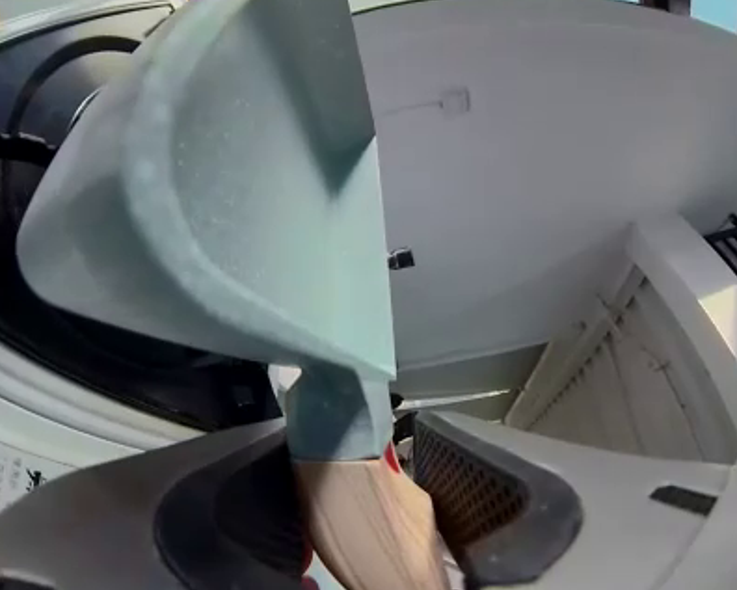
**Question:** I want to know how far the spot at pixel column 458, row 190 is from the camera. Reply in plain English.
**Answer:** 1.16 meters or so.

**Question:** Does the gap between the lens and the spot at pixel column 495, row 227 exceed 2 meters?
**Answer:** no

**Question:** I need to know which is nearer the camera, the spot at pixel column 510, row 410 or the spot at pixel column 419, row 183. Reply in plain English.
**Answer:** The spot at pixel column 419, row 183 is in front.

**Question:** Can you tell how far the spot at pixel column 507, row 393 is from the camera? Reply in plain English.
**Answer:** It's about 3.94 meters away.

